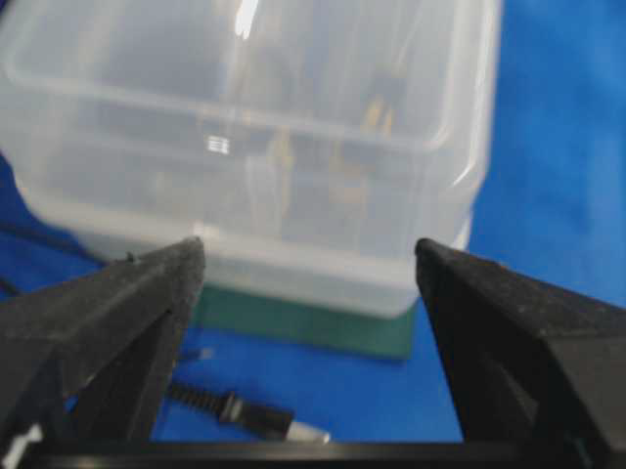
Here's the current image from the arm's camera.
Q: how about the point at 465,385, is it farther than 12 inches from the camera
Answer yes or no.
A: no
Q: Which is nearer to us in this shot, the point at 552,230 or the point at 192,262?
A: the point at 192,262
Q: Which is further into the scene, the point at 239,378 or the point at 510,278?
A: the point at 239,378
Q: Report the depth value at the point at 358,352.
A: 11.7 inches
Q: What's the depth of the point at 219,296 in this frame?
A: 12.1 inches
